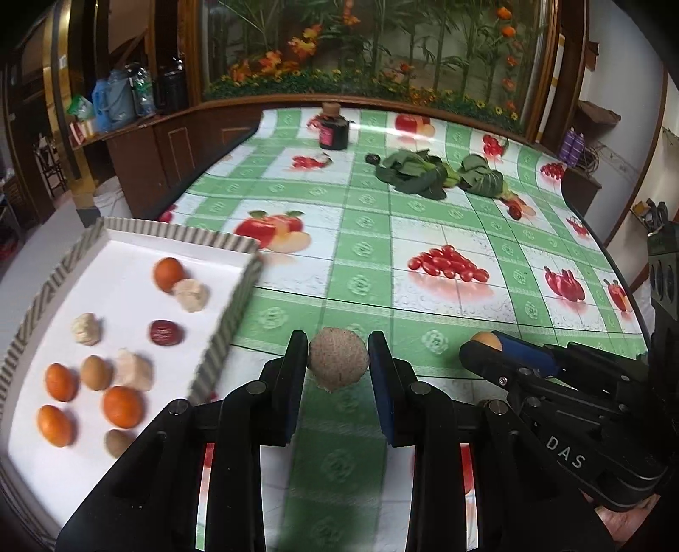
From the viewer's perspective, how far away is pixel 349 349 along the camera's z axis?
0.370 feet

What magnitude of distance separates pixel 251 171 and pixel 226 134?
1.043 metres

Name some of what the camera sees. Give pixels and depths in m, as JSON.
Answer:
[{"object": "tablecloth", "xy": [365, 221], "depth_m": 0.306}, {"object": "dark jar", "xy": [334, 128], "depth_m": 0.426}, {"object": "dark red date", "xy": [166, 333], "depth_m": 0.164}, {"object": "small tan fruit", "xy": [485, 340], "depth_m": 0.145}]

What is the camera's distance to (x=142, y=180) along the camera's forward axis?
1133 millimetres

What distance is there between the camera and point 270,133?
1.709ft

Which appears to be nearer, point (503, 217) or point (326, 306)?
point (326, 306)

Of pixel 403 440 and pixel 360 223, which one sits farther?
pixel 360 223

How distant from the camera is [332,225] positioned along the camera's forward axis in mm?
296

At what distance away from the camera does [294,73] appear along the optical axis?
0.964 metres

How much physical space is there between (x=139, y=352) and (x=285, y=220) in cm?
21.2

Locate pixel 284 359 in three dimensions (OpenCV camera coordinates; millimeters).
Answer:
(-20, 32, 97)

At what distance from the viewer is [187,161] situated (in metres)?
1.184

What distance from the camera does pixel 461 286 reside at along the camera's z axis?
245 mm

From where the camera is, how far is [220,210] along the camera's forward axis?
0.308 metres

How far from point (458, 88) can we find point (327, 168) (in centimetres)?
116.5

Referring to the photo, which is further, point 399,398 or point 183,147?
point 183,147

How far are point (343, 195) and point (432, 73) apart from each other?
117.8 centimetres

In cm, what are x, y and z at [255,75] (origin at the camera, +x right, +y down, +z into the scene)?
(-39.5, -98.4, 94.8)
